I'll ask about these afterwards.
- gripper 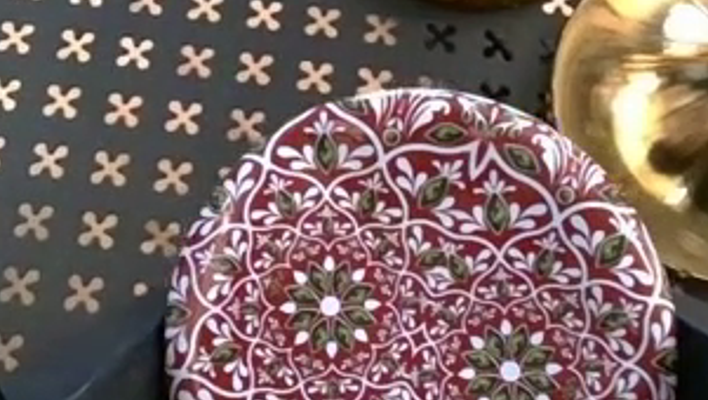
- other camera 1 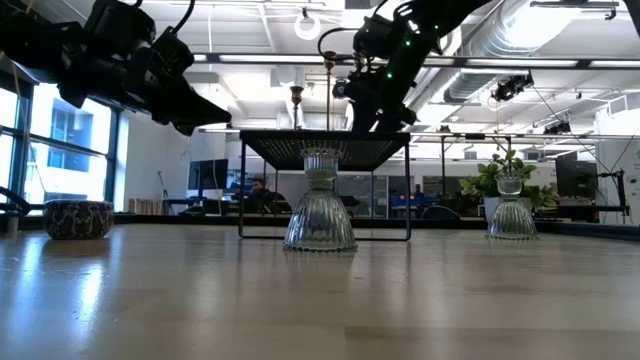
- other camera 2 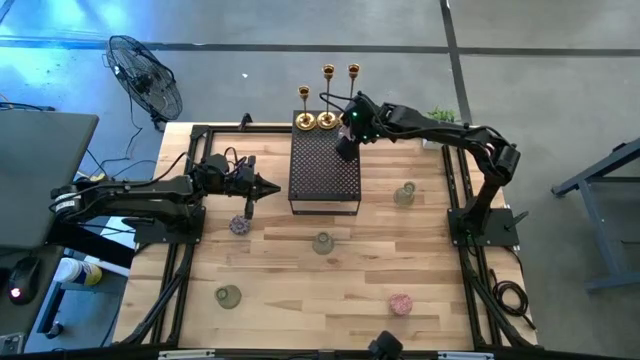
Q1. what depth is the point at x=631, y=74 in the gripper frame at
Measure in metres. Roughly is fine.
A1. 0.13

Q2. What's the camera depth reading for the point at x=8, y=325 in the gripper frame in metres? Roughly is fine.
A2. 0.12

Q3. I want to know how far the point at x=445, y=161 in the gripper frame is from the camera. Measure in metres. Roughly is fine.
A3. 0.09

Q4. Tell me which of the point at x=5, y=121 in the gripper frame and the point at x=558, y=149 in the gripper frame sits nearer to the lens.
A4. point at x=558, y=149 in the gripper frame

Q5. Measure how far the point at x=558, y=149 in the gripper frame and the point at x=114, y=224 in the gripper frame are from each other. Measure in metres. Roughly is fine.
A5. 0.08

